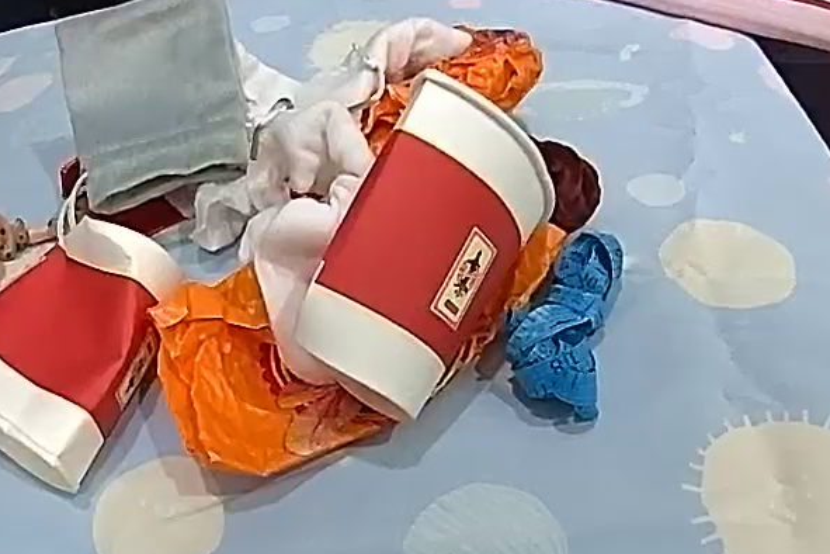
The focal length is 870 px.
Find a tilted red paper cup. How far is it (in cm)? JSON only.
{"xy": [426, 241], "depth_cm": 23.7}
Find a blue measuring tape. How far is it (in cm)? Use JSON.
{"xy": [566, 311], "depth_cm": 27.6}
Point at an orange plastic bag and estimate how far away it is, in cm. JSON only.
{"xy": [252, 404], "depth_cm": 27.0}
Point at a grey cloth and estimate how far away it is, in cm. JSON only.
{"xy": [153, 96], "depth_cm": 33.8}
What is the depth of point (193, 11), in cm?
34.1
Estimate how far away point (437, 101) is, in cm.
23.3
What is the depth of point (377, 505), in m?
0.26
